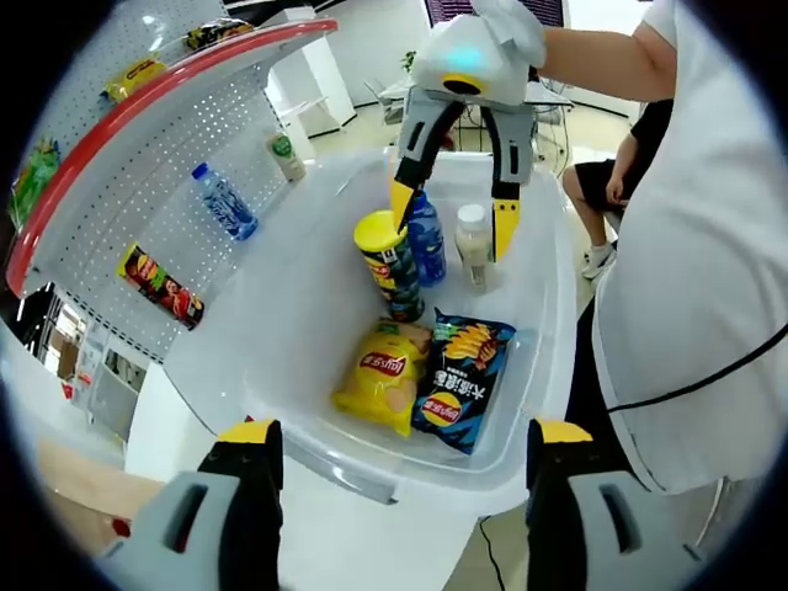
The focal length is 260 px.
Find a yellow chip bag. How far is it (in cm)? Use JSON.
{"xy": [382, 377], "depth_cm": 34.6}
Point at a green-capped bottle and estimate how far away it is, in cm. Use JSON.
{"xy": [285, 158], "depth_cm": 53.7}
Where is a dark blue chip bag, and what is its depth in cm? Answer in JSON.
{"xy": [453, 384], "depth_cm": 33.5}
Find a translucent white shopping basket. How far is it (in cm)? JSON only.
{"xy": [291, 323], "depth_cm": 29.2}
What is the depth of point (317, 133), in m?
3.549
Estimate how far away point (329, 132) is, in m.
3.585
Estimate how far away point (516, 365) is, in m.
0.371
